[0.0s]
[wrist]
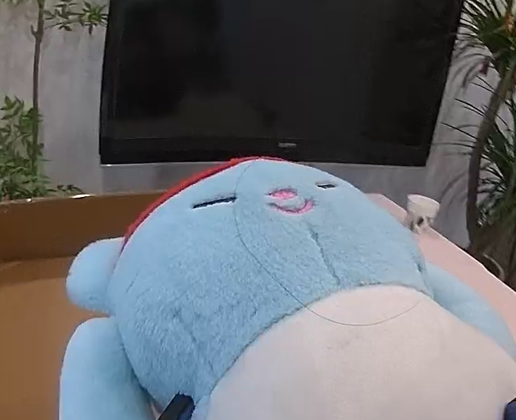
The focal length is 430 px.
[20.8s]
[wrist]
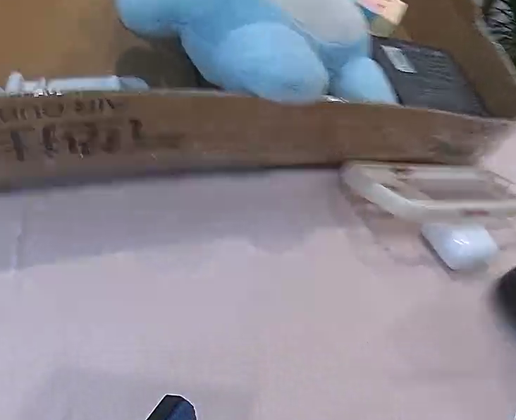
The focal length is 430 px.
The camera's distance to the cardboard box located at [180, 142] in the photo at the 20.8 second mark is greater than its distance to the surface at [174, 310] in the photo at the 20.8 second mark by 3.5 cm.
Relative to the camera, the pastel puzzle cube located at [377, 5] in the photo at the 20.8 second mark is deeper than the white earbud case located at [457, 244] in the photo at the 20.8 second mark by 10.0 cm.
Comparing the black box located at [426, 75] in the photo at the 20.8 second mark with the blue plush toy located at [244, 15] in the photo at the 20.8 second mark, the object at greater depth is the black box.
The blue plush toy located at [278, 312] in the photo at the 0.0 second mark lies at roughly 11.4 cm from the camera.
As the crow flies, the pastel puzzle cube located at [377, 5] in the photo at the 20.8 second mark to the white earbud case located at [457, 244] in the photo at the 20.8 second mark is 21.9 cm.
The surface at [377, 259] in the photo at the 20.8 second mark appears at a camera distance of 23.3 cm.
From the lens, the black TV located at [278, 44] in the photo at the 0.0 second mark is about 117.5 cm away.
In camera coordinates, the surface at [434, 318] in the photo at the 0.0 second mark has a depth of 11.0 cm.
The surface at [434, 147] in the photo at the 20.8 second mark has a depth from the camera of 28.1 cm.
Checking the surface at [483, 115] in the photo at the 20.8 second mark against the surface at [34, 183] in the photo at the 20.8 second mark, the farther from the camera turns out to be the surface at [483, 115] in the photo at the 20.8 second mark.
